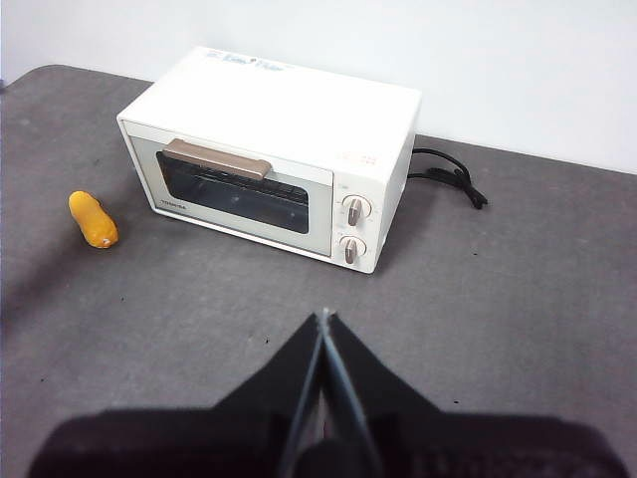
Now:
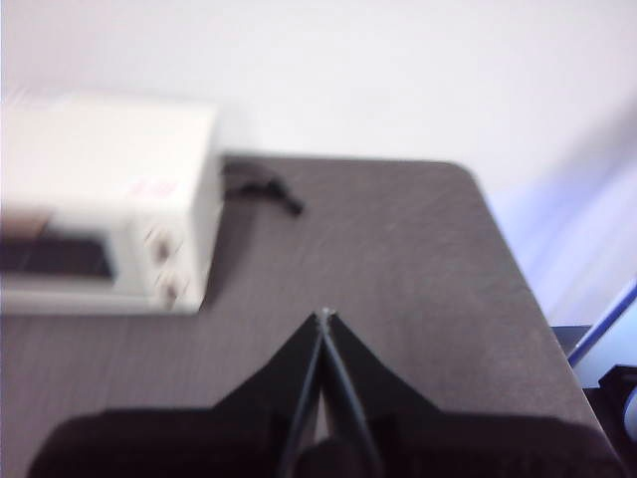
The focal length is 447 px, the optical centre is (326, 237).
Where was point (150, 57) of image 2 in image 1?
[369, 34]
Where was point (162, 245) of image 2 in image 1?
[353, 210]
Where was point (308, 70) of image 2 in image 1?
[524, 58]
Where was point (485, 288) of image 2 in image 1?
out of view
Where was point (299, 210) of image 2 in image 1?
[480, 204]
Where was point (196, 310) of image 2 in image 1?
[368, 276]
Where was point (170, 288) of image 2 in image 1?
[350, 250]
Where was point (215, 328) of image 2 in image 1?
[379, 298]
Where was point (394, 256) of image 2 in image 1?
[582, 273]
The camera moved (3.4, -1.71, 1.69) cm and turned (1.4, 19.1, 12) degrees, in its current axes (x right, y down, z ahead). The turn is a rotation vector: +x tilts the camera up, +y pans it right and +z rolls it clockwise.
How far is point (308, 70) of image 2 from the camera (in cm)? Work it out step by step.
Match in image 1: (524, 58)
Lens distortion: small
Without the rotation = (524, 58) rotated by (-1.4, -19.1, -12) degrees = (327, 63)
Parallax in x = 327 − 308 = 19 px
Pixels from centre = 327 − 326 = 1 px
Depth = (focal length × move right − pixels from centre × move ahead) / parallax = (447 × 3.4 − 1 × 1.69) / 19 = (1519.8 − 1.69) / 19 = 1518.11 / 19 = 79.9 cm
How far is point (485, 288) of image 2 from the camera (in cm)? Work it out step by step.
Match in image 1: out of view, so can't triangulate
Depth by eye ≈ 74.1 cm
